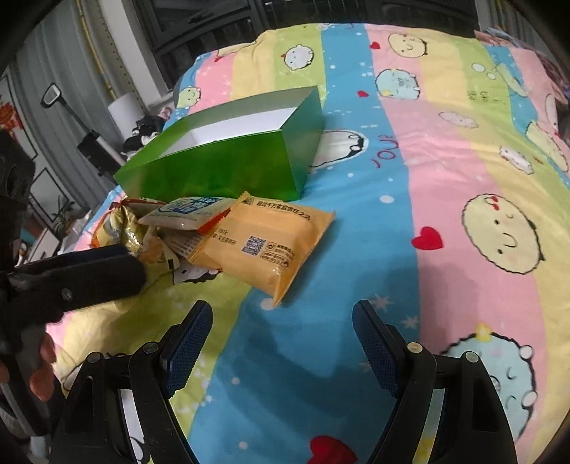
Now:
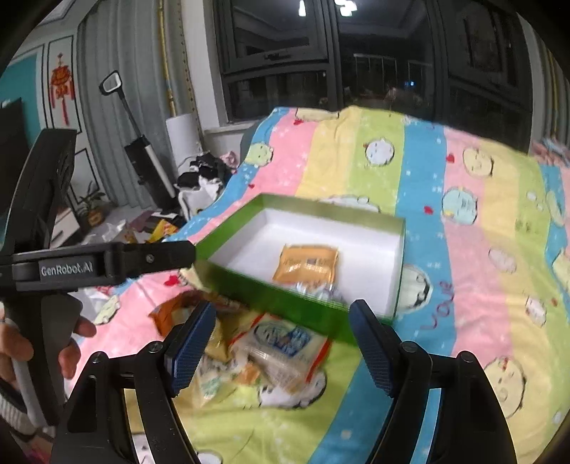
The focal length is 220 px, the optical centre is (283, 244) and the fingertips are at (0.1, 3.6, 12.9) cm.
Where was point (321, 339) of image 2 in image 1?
[232, 200]
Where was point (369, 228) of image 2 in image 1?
[286, 108]
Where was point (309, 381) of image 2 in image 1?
[207, 231]
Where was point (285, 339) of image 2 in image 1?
[188, 204]
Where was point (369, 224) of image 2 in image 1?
[284, 103]
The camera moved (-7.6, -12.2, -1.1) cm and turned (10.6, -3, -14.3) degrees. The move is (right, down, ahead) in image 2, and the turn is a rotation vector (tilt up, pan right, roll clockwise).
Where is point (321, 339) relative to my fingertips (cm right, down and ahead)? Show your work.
Same point in image 1: (232, 200)
Lens distortion: too large to triangulate
Depth ≈ 23.1 cm
Right of the camera ≈ 4.4 cm
Down from the camera ≈ 10.8 cm
Offset = (right, down, depth) - fingertips = (4.4, 10.8, 23.1) - (0.1, 3.6, 12.9) = (4.3, 7.2, 10.2) cm
Between the fingers? no
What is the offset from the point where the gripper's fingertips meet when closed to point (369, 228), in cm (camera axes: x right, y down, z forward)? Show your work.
Same point in image 1: (286, 108)
Lens distortion: too large to triangulate
Depth ≈ 34.6 cm
Right of the camera ≈ 14.4 cm
Down from the camera ≈ -2.6 cm
Offset = (right, down, depth) - fingertips = (14.4, -2.6, 34.6) - (0.1, 3.6, 12.9) = (14.3, -6.2, 21.7) cm
Between the fingers? no
